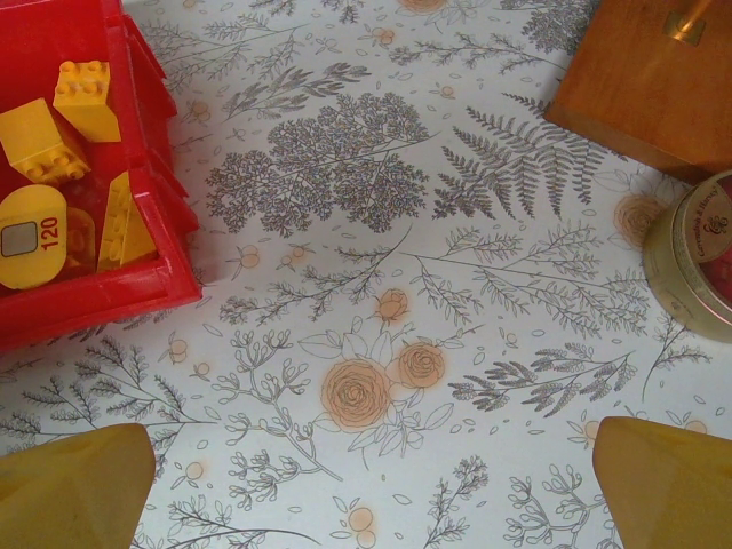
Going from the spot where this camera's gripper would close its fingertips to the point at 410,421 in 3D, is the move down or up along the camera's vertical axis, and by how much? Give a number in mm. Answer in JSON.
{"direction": "down", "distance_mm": 48}

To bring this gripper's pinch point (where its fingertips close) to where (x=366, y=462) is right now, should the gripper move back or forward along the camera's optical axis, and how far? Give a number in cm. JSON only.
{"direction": "forward", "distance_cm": 15.2}

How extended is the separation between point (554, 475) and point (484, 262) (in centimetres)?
12.7

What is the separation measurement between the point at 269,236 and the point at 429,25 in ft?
0.67

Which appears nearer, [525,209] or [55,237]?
[55,237]

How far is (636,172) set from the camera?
301 mm

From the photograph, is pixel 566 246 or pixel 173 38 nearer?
pixel 566 246

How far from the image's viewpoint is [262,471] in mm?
243

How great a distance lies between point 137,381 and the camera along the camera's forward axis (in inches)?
10.09

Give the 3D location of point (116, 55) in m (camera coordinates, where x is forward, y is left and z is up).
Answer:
(0.229, 0.132, 0.114)

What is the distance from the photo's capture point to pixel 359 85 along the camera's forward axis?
320 mm

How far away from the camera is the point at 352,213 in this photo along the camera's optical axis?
290 millimetres

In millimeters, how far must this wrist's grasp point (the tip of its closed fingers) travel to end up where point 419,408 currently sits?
168

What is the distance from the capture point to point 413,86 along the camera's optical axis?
1.049ft

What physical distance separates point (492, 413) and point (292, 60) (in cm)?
27.7

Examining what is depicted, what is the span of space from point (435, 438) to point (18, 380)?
0.24 m

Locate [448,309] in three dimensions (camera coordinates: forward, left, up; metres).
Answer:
(0.271, -0.048, -0.021)

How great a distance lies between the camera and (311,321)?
268mm

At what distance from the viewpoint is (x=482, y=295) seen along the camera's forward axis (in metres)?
0.27

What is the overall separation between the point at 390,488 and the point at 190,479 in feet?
0.36

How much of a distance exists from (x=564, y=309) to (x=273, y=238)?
18.5 cm

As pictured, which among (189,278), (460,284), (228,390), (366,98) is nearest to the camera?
(189,278)

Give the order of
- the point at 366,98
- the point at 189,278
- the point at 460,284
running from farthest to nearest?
the point at 366,98 > the point at 460,284 > the point at 189,278

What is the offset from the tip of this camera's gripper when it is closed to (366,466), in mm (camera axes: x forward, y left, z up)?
(151, 3, -70)

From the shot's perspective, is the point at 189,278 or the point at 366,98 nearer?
the point at 189,278

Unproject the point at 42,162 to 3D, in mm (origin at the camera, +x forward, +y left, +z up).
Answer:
(266, 197, 67)

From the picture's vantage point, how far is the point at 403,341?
26.5 cm
